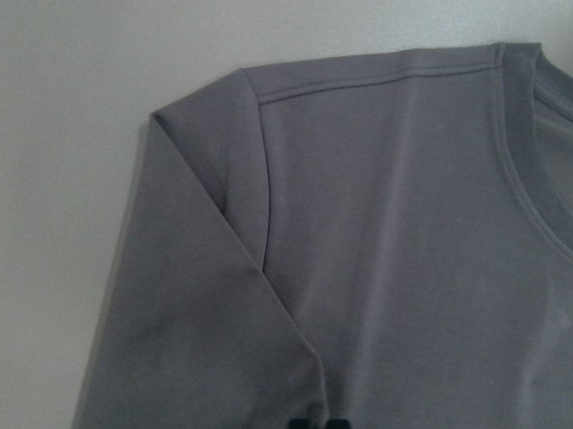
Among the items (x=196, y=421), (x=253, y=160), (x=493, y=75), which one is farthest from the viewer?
(x=493, y=75)

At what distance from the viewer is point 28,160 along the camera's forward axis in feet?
0.583

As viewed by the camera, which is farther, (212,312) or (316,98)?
(316,98)

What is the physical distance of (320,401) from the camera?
0.579 ft

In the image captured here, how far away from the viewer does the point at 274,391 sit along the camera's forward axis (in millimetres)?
177

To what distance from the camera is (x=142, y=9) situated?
192 millimetres

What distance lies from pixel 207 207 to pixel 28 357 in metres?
0.093

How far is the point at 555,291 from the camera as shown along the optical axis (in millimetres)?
218

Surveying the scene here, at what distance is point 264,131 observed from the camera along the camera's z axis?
0.198 m

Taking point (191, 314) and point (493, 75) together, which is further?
point (493, 75)

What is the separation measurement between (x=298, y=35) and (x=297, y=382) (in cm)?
15.8

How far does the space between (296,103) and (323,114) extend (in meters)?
0.014

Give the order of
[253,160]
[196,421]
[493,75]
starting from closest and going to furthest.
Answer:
[196,421] < [253,160] < [493,75]

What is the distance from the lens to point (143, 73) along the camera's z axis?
0.190 m

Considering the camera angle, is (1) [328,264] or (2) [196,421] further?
(1) [328,264]

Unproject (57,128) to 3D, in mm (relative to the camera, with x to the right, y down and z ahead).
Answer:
(-96, -36, 181)

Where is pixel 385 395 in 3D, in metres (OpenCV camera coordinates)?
(0.046, 0.083, 0.196)

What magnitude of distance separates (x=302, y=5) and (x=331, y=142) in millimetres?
68

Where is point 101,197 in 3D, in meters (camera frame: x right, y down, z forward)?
(-0.078, -0.007, 0.182)

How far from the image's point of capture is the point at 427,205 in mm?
209

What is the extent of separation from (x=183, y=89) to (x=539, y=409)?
0.755ft

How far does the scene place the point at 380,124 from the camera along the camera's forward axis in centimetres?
20.9

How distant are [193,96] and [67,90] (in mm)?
53
